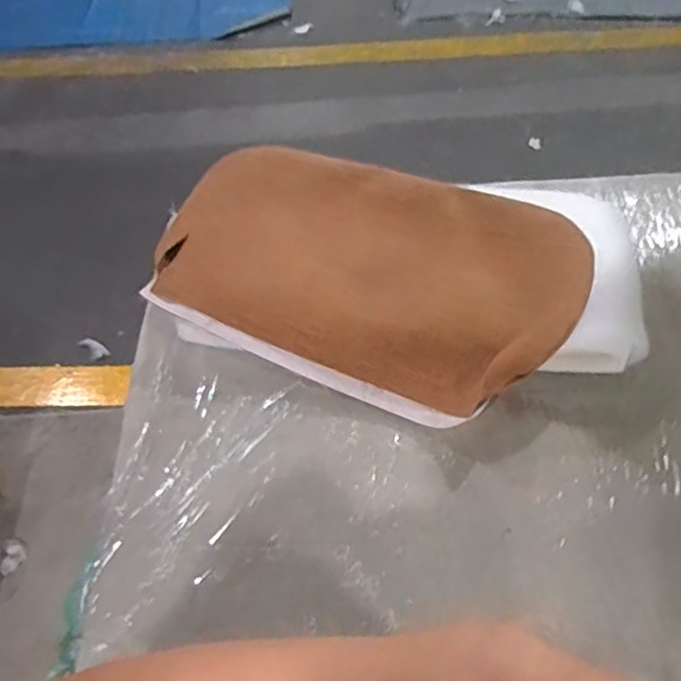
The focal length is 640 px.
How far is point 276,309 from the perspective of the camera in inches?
25.46

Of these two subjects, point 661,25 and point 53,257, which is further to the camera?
point 661,25

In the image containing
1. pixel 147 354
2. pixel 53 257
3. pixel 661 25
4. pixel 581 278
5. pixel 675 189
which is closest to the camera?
pixel 581 278

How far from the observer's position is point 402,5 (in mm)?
2318

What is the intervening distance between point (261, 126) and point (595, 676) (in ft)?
6.553

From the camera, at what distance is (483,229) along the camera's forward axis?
66.4 centimetres

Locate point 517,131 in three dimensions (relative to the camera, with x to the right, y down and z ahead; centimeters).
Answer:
(52.4, -62.1, 190.1)

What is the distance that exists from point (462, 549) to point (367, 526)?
88 millimetres

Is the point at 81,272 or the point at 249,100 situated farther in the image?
the point at 249,100

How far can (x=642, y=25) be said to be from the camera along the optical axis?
211.7cm

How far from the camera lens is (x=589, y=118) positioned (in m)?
1.842

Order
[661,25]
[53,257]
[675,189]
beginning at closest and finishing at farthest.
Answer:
[675,189] → [53,257] → [661,25]

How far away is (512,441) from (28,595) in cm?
118.7

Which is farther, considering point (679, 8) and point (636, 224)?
point (679, 8)

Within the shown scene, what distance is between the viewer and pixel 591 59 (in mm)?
1872

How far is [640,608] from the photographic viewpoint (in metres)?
0.535

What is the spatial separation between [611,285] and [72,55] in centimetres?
235.8

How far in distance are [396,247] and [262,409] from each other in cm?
21.7

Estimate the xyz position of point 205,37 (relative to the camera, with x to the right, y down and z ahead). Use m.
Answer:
(-0.482, -1.084, 2.292)

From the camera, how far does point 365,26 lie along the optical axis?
2296mm

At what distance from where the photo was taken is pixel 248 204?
699mm

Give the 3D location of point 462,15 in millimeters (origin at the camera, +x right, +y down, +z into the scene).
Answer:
(426, -1131, 2229)

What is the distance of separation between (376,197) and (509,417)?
10.70 inches
